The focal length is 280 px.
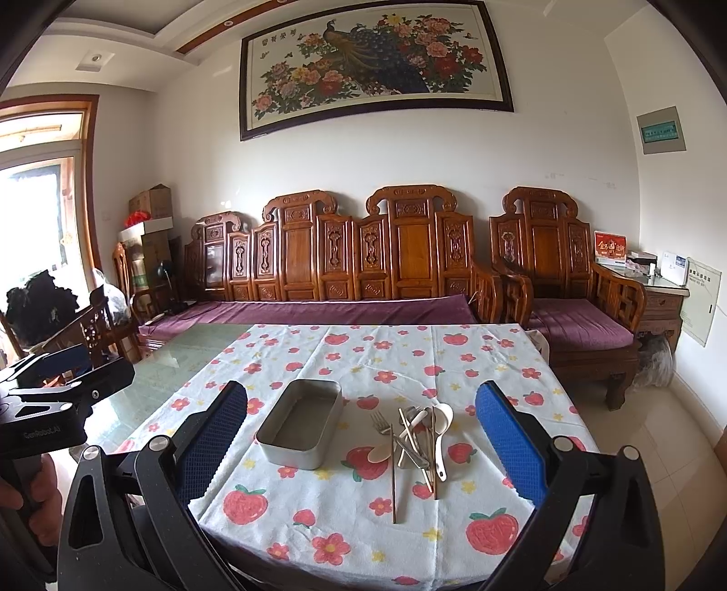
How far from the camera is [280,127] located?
150.9 centimetres

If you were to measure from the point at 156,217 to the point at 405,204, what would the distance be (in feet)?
6.29

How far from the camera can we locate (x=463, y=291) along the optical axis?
1500 mm

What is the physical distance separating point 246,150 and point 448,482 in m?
2.09

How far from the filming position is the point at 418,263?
1.53m

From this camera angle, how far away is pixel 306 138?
1.53 meters

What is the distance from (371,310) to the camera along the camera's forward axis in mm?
1416

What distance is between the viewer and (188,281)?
1.92 metres

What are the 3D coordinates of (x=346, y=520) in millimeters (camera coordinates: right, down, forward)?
(-22, 312, 323)

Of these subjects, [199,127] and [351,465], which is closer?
[351,465]

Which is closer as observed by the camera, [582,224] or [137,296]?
[582,224]

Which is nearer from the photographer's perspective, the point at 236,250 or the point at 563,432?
the point at 563,432

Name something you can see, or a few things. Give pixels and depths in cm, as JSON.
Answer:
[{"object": "utensils", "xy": [416, 437], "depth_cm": 48.1}, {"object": "metal tin", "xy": [300, 425], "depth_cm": 53.1}, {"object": "tablecloth", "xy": [386, 359], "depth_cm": 76.4}]

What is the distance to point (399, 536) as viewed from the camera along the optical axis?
0.29m

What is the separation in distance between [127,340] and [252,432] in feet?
5.85

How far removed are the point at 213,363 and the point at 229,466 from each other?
46.2 cm

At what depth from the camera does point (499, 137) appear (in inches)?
50.50

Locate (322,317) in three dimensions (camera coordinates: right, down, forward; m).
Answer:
(-0.198, 0.051, 1.399)
